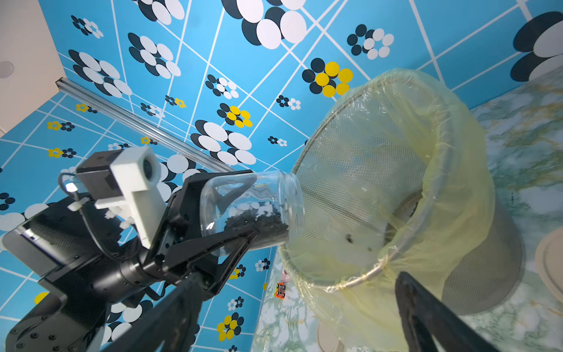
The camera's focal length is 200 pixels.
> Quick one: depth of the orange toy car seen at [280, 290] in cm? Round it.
69 cm
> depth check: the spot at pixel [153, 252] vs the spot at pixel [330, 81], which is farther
the spot at pixel [330, 81]
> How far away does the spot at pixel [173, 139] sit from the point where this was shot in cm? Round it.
84 cm
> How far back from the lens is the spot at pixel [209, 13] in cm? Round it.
42 cm
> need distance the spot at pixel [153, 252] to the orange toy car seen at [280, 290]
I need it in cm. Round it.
59 cm
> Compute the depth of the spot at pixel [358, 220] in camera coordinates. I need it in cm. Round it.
41 cm
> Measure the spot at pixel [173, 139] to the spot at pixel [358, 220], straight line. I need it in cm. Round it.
81 cm
